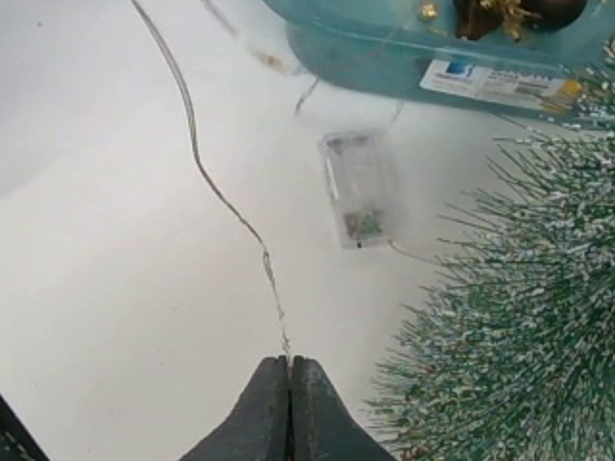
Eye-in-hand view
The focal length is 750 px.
camera range to the spot at (123,387) (cm)	41.6
farther target (the spot at (139,212), the spot at (506,433))	spot at (139,212)
the spot at (610,419) depth estimate (cm)	25.8
the spot at (6,402) depth estimate (cm)	40.8
sensor-to-spot at (172,296) distance (cm)	44.4
point-to-point distance the spot at (123,387)–the spot at (6,402) (cm)	6.5
